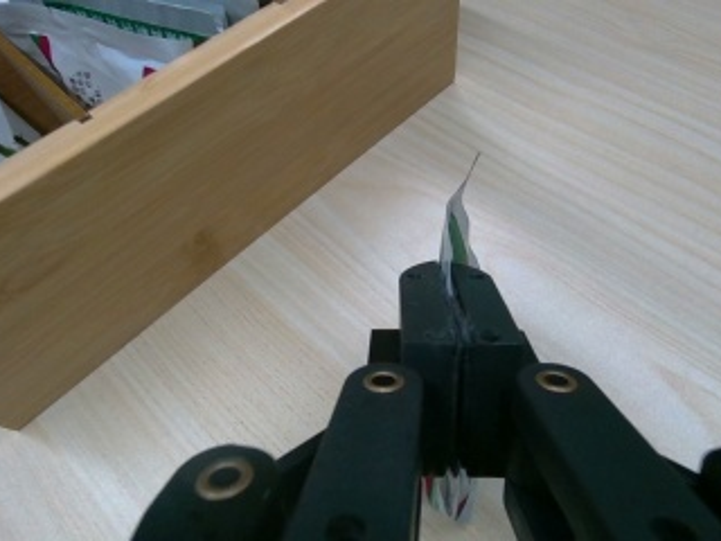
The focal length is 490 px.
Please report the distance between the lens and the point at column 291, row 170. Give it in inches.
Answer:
The point at column 291, row 170 has a depth from the camera of 7.5 in.
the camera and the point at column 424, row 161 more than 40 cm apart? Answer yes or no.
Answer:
No
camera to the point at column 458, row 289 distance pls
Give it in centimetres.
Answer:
In camera coordinates, the point at column 458, row 289 has a depth of 9.6 cm.
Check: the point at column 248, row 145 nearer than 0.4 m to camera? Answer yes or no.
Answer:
Yes
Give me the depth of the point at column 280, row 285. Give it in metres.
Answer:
The point at column 280, row 285 sits 0.189 m from the camera.
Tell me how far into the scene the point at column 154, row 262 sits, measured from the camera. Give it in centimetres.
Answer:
The point at column 154, row 262 has a depth from the camera of 16.9 cm.
